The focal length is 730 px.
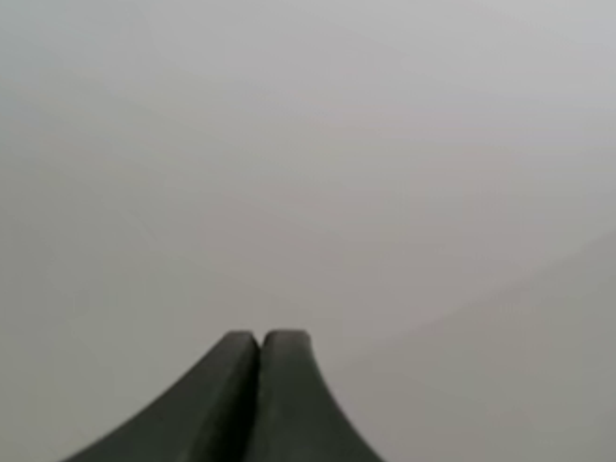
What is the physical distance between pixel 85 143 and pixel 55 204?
0.045 metres

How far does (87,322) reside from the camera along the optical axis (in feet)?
1.642

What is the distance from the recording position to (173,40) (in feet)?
1.487

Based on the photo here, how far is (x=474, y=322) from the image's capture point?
1.717ft

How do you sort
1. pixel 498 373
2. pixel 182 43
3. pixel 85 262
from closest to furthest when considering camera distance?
pixel 182 43 → pixel 85 262 → pixel 498 373

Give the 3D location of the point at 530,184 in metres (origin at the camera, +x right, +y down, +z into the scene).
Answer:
(0.156, -0.033, 0.499)

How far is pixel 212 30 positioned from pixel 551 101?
233 millimetres

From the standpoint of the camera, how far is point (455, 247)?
50.7cm

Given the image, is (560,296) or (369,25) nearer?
(369,25)

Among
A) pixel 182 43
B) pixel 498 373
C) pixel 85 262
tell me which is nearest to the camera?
pixel 182 43

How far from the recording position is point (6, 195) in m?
0.473

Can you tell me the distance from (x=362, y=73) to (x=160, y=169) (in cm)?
14.6

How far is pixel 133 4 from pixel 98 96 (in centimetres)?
6.2

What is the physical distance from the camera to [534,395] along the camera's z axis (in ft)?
1.780

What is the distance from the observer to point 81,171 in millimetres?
472

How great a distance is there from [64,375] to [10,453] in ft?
0.224

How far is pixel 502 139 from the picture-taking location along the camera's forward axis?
488 mm

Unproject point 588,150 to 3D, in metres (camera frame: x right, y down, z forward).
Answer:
(0.197, -0.057, 0.496)

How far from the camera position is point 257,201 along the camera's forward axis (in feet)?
1.595

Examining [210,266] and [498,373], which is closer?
[210,266]

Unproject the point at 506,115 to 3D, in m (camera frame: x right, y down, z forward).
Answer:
(0.136, -0.079, 0.484)

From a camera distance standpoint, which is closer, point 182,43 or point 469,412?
point 182,43

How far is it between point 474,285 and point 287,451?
1.489 feet
